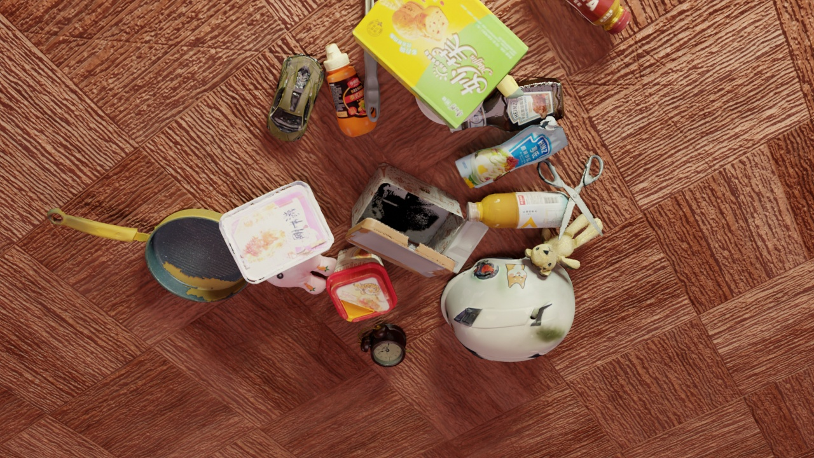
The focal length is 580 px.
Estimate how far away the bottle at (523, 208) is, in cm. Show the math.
Edges: (467, 209), (565, 209)
Actual span parallel to the image plane ≈ 18.4 cm
Apparent span = 565 - 467 = 98 px
Depth = focal length × actual span / apparent span = 580 × 18.4 / 98 = 108.9 cm
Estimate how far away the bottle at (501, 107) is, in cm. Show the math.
Edges: (457, 130), (563, 99)
Actual span parallel to the image plane ≈ 18.7 cm
Apparent span = √((563 - 457)² + (130 - 99)²) = 110 px
Depth = focal length × actual span / apparent span = 580 × 18.7 / 110 = 98.6 cm
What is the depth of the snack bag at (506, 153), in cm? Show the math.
Edges: (461, 177), (563, 129)
Actual span parallel to the image plane ≈ 19.8 cm
Apparent span = √((563 - 461)² + (177 - 129)²) = 113 px
Depth = focal length × actual span / apparent span = 580 × 19.8 / 113 = 101.6 cm
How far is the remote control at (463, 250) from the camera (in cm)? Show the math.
Edges: (484, 224), (452, 271)
Actual span parallel to the image plane ≈ 11.2 cm
Apparent span = √((484 - 452)² + (271 - 224)²) = 57 px
Depth = focal length × actual span / apparent span = 580 × 11.2 / 57 = 114.0 cm
